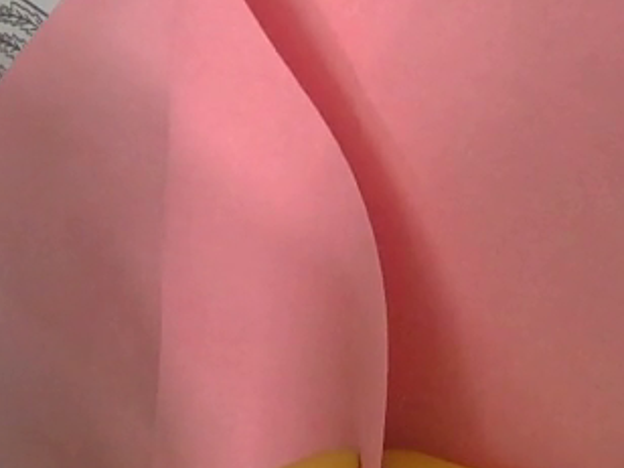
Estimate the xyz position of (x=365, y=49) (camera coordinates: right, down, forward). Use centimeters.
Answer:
(0.6, -2.0, 8.6)

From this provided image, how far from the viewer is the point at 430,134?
83mm

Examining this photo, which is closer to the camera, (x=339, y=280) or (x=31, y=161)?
(x=339, y=280)

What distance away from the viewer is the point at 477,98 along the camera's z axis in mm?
80

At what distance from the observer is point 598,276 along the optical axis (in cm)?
7.6

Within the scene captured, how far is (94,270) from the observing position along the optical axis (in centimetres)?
11.4

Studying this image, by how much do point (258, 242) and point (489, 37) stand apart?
0.036m

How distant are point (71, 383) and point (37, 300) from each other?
1.4cm

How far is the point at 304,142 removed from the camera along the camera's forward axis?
0.089 meters

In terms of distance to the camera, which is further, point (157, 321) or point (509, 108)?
point (157, 321)

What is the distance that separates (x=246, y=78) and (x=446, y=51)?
0.025 metres

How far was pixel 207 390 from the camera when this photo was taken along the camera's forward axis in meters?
0.104

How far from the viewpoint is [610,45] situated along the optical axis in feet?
0.233

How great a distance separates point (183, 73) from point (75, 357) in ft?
0.157

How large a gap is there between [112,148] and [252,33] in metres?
0.029

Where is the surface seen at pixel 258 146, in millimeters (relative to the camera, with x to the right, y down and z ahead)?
(-6, -10, 92)

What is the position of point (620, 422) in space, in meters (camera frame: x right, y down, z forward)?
(0.030, 0.018, 0.077)

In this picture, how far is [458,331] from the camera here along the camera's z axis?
86 millimetres

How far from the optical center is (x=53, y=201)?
4.62 inches

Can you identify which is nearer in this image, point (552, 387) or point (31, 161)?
point (552, 387)
